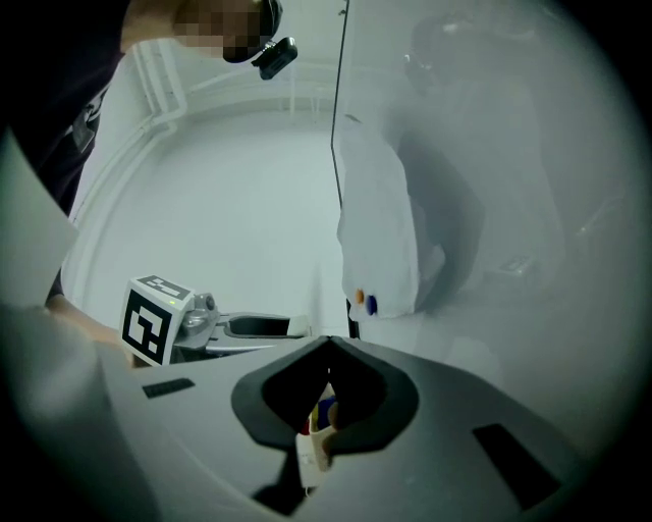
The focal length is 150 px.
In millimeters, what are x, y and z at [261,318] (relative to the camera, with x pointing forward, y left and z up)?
(191, 87, -78)

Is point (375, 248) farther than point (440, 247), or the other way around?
point (375, 248)

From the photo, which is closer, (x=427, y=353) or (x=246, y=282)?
(x=427, y=353)

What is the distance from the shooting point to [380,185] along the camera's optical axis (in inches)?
4.67

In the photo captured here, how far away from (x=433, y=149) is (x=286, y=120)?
212.3 cm

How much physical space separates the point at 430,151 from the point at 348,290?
0.28 meters

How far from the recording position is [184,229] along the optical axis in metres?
0.80

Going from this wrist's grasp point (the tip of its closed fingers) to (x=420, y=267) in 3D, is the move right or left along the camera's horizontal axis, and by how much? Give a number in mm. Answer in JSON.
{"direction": "right", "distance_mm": 62}

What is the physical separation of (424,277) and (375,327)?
14.9 centimetres

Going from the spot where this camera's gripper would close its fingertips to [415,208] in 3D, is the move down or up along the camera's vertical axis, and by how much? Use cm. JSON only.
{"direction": "up", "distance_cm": 8.1}

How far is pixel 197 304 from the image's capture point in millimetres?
148

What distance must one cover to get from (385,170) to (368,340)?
0.24m

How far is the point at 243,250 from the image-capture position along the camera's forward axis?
81.1cm

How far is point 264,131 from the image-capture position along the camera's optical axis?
1.29 metres

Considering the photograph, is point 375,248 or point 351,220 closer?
point 375,248

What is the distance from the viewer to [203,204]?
882 millimetres

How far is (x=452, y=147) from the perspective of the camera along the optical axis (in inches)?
2.48

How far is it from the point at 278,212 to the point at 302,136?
40.61 inches

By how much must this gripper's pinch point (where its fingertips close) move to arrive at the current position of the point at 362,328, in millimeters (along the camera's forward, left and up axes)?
(162, -74, -74)

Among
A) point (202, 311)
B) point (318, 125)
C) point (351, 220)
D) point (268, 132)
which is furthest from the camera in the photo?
point (318, 125)

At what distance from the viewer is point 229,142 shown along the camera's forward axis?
117.0 centimetres

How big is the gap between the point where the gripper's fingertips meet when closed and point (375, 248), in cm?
11.3

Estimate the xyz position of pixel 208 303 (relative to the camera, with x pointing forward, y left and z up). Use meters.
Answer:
(0.162, 0.148, -0.054)

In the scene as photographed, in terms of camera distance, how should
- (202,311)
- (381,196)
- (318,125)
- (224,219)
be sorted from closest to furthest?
(381,196) → (202,311) → (224,219) → (318,125)

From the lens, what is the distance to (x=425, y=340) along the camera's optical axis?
0.10 meters

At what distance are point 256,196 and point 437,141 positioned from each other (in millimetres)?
1098

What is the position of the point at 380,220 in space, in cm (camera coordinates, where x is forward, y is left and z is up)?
(13.9, -5.1, 3.7)
